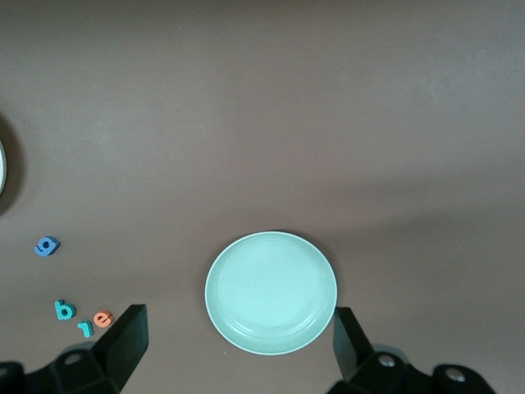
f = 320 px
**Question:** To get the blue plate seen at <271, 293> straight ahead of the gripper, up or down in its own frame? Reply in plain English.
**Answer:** To aim directly at the blue plate seen at <271, 293>, the end effector must shift, in its own frame, down.

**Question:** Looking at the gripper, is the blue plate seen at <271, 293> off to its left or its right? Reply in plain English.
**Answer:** To center on the blue plate seen at <271, 293>, the arm must translate right.

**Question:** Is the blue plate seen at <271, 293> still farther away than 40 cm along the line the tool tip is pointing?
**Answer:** No

